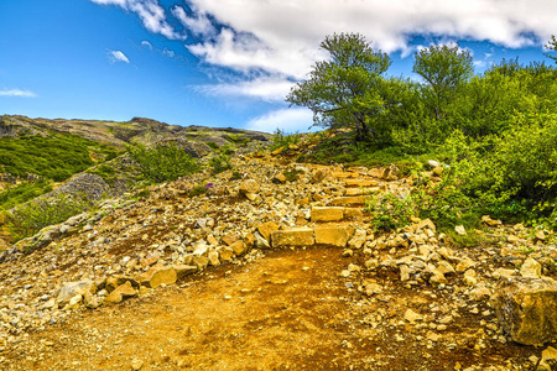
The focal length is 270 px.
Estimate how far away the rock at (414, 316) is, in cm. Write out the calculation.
Edges: (405, 310), (421, 320)
Physical size: about 31.3 cm
Size in the image = sqrt((421 - 405)^2 + (320 - 310)^2) = 19 px
Depth = focal length * physical size / size in the image = 270 * 31.3 / 19 = 444.8 cm
